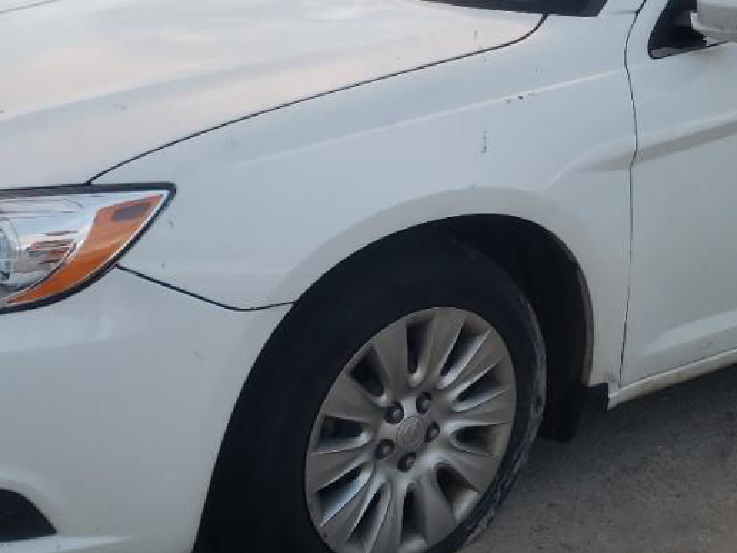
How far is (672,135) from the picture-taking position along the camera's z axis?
317cm

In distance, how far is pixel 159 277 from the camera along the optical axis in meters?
2.52

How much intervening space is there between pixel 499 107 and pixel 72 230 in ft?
2.95

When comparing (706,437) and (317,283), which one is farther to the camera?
(706,437)

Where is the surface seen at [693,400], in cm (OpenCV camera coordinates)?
(89, 34, 408)

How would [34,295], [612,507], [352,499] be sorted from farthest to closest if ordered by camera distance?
[612,507], [352,499], [34,295]

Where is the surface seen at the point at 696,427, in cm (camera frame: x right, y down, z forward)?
(86, 40, 392)

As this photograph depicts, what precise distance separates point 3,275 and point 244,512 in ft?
2.18

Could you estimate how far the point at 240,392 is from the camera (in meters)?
2.68

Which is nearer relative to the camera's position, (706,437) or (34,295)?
(34,295)

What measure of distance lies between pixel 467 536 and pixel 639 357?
560 millimetres

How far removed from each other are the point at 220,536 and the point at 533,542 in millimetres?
759

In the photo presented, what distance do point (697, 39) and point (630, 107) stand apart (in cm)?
27

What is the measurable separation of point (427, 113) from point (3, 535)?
1.08 meters

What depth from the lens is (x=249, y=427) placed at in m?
2.72

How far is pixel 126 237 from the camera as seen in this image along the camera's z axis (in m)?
2.50

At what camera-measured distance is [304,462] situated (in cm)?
279

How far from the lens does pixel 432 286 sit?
2.86m

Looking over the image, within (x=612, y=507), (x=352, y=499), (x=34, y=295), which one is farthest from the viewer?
(x=612, y=507)

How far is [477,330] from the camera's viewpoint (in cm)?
300

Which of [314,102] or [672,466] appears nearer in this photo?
[314,102]

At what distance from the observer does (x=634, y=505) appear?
350 cm

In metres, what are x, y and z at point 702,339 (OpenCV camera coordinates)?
(0.77, 0.15, 3.44)
